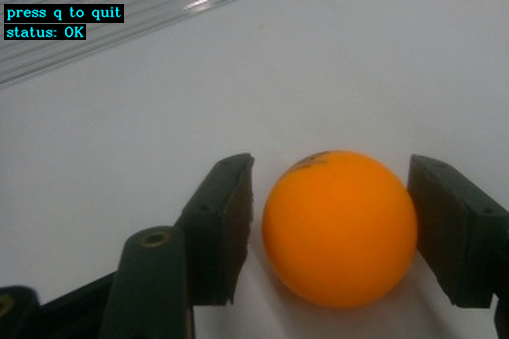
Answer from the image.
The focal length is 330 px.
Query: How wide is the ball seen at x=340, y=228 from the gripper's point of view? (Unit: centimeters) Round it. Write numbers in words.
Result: Three centimetres.
